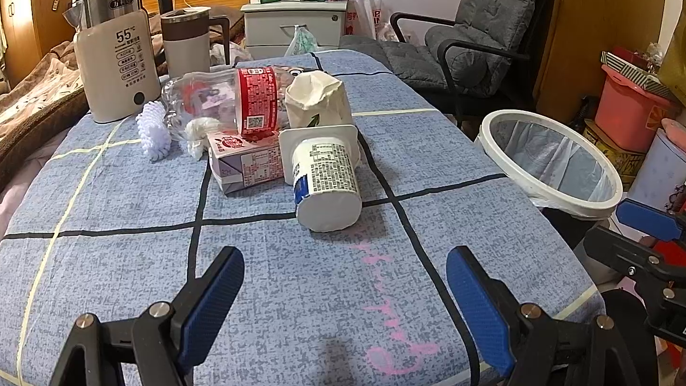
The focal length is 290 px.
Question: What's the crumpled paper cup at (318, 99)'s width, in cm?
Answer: It's about 5 cm across.

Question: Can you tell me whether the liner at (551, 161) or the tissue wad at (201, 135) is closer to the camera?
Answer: The tissue wad sits closer.

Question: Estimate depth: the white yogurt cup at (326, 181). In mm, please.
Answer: The white yogurt cup at (326, 181) sits about 193 mm away.

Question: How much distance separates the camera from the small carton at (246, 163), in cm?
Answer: Roughly 24 cm from the viewpoint.

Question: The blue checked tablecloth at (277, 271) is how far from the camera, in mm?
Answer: Roughly 182 mm from the viewpoint.

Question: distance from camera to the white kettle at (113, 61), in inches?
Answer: 12 in, roughly.

